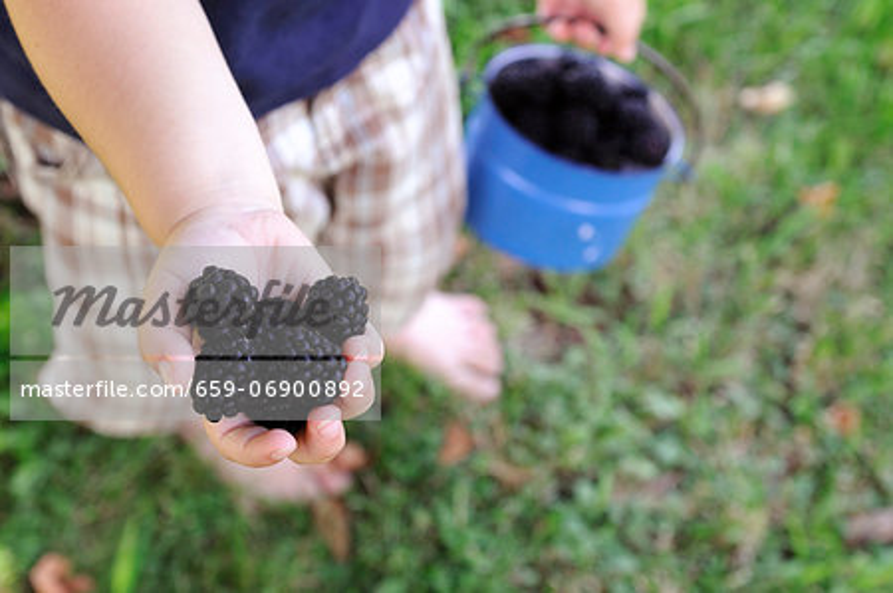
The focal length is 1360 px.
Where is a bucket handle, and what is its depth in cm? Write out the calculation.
Location: (643, 52)
Endpoints: (491, 28), (701, 116)
Size in the image = √((701 - 491)² + (116 - 28)²) = 228 px
Actual size ≈ 13.0 cm
Distance = focal length × actual size / size in the image = 1360 × 13.0 / 228 = 77.5 cm
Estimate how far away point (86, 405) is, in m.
0.661
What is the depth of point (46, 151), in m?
0.574
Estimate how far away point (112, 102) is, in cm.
48.0
